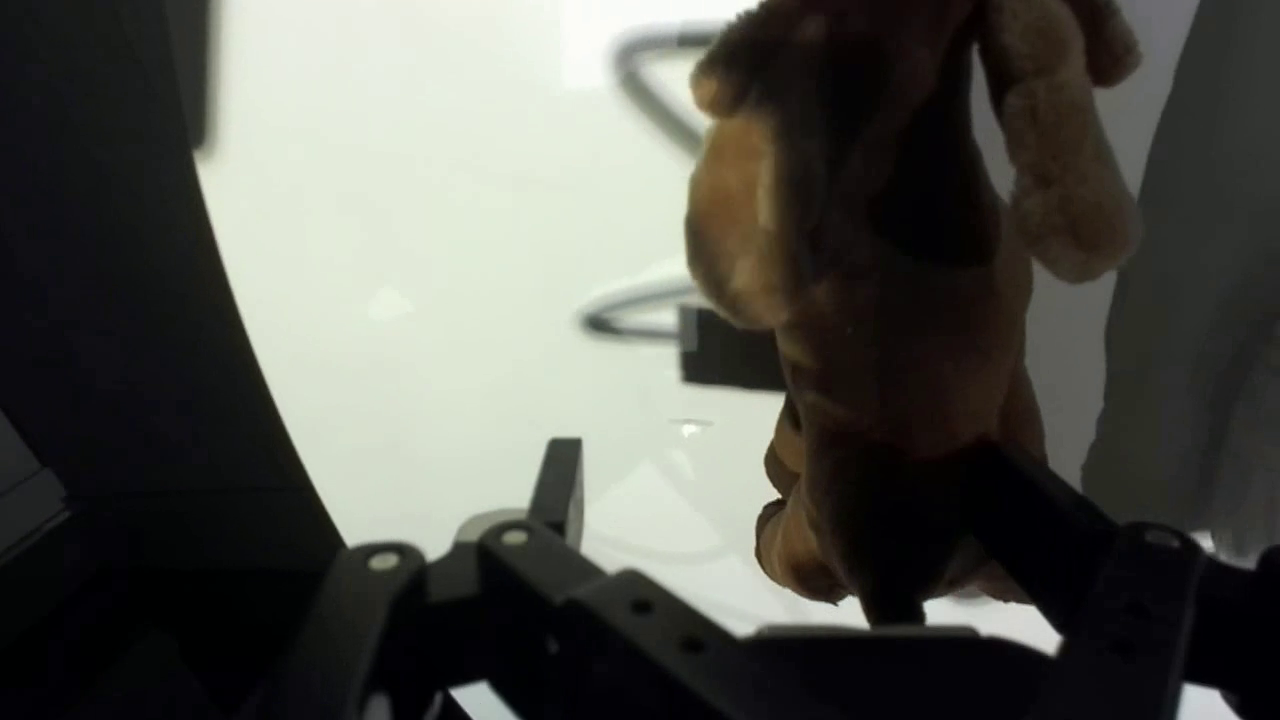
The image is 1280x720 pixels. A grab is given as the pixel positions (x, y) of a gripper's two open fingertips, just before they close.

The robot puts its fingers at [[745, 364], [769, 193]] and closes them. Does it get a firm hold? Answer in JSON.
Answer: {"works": false, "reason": "finger_hits_object"}

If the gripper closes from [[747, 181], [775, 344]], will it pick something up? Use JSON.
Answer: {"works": false, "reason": "finger_hits_object"}

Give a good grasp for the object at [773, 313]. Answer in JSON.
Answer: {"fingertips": [[677, 249], [846, 283]]}

